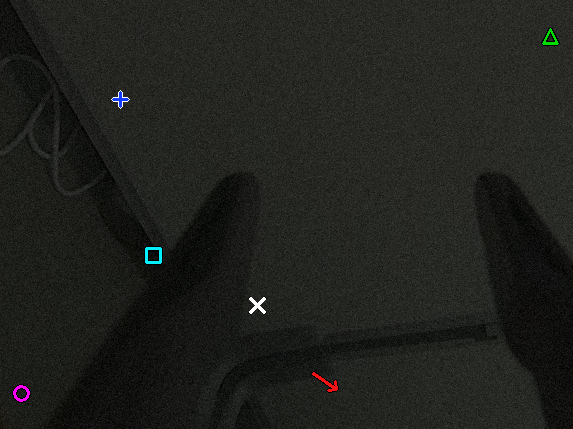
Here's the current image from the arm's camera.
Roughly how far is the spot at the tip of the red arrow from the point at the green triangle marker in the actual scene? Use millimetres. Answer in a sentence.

From the spot at the tip of the red arrow to the point at the green triangle marker it is 696 mm.

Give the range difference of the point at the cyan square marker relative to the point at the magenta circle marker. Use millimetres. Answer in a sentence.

The depth of the point at the cyan square marker minus the depth of the point at the magenta circle marker comes out to 280 mm.

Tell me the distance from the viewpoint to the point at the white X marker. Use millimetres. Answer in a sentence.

The point at the white X marker is at a depth of 933 mm.

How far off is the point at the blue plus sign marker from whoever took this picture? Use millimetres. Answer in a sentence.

The point at the blue plus sign marker appears at a camera distance of 740 mm.

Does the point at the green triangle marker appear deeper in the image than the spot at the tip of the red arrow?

Nope

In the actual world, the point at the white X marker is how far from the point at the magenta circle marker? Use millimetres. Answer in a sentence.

The point at the white X marker and the point at the magenta circle marker sit about 329 mm from each other.

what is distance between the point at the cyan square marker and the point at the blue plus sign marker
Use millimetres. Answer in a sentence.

The point at the blue plus sign marker lies at a distance from the point at the cyan square marker of about 330 mm.

